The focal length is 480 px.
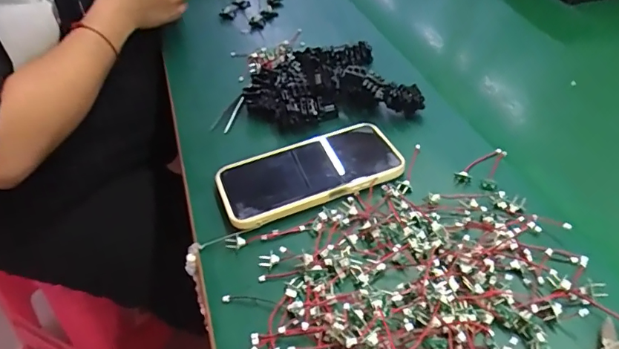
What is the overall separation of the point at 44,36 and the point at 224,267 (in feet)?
1.364

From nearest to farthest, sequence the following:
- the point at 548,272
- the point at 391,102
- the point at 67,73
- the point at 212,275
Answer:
the point at 548,272
the point at 212,275
the point at 391,102
the point at 67,73

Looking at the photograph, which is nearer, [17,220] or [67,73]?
[67,73]

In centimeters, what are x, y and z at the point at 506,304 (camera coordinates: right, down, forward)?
(13.9, 9.1, 33.7)

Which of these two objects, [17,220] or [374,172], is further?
[17,220]

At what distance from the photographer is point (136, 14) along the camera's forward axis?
0.691 metres

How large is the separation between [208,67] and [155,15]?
16.5cm

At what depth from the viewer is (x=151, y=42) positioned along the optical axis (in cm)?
66.4

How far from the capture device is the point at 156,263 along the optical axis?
71.3 centimetres

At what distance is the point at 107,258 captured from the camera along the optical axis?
0.702 metres

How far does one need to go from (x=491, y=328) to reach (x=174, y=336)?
806 mm

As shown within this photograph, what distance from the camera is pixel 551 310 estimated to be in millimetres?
328

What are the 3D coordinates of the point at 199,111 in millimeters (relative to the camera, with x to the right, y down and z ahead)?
(-128, -74, 556)

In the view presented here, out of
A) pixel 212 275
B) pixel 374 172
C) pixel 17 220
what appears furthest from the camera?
pixel 17 220

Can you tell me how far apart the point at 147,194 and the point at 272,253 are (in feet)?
1.203

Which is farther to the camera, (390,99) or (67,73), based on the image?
(67,73)

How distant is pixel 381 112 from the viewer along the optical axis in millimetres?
543

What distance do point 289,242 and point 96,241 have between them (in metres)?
0.409

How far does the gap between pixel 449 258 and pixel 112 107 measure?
49.4 cm

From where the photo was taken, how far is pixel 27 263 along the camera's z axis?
2.219ft

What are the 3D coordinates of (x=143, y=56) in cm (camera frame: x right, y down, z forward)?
(-22.8, -16.3, 65.7)

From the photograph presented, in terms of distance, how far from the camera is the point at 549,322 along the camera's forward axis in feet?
1.076

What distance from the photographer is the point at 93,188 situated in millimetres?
671
